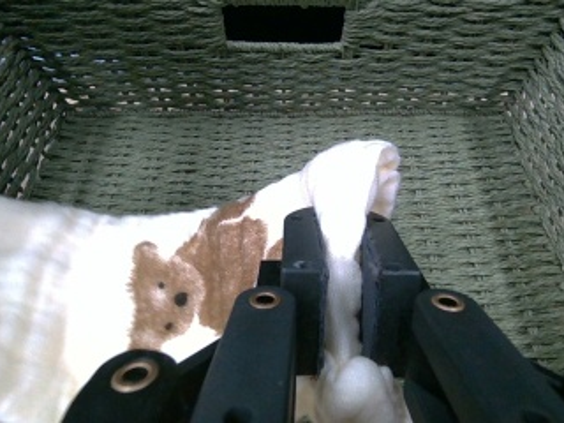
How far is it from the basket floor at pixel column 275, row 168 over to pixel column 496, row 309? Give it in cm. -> It's about 18.1 cm.
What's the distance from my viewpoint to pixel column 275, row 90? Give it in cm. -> It's roughly 30.8 cm from the lens.
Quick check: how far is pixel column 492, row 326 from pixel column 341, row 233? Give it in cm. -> Best guess: 3.7 cm.
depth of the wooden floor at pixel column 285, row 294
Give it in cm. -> I don't see a wooden floor.
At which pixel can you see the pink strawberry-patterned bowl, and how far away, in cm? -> I can't find the pink strawberry-patterned bowl in this picture.
